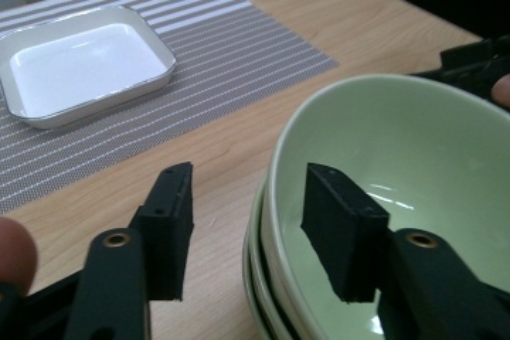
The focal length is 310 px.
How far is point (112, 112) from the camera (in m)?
0.269
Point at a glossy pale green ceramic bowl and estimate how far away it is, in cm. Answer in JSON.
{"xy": [425, 145], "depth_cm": 16.0}
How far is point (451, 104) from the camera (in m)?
0.146
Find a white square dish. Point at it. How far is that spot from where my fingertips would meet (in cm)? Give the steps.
Where the fingertips would meet: at (250, 187), depth ≈ 11.2 cm
White square dish: at (80, 63), depth ≈ 30.7 cm
Forward = object depth - fingertip depth = 30.7 - 11.2 = 19.5 cm
Right of the fingertips ≈ -15.3 cm
Down from the fingertips ≈ -11.4 cm
Total distance = √(forward² + right² + down²) = √(19.5² + (-15.3)² + (-11.4)²) = 27.3 cm
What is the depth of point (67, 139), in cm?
25.1
